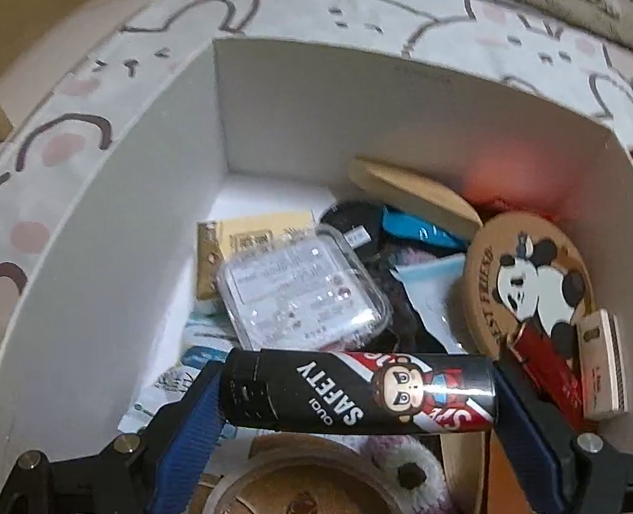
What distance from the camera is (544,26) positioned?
0.479 m

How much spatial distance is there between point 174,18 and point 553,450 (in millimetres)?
601

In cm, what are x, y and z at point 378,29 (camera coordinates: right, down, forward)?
(7.5, -30.6, 43.6)

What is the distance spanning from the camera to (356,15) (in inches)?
17.94

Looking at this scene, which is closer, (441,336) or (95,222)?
(95,222)

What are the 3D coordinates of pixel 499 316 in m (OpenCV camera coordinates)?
(0.087, 0.028, 0.164)

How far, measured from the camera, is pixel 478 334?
161 mm

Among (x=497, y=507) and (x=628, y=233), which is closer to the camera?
(x=497, y=507)

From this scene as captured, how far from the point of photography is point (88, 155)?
292 mm

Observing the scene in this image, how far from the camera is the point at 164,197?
190 millimetres

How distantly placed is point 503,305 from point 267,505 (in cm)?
14.5

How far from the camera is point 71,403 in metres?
0.123

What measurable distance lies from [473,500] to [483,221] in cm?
17.4

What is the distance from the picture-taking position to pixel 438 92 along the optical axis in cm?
19.9

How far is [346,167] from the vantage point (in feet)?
0.850

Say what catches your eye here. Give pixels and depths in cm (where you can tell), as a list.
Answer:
- panda coaster (533,284): 17.4 cm
- white box (113,189): 14.2 cm
- clear plastic case (300,294)

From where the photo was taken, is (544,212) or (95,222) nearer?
(95,222)

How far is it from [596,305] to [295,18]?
1.603 feet
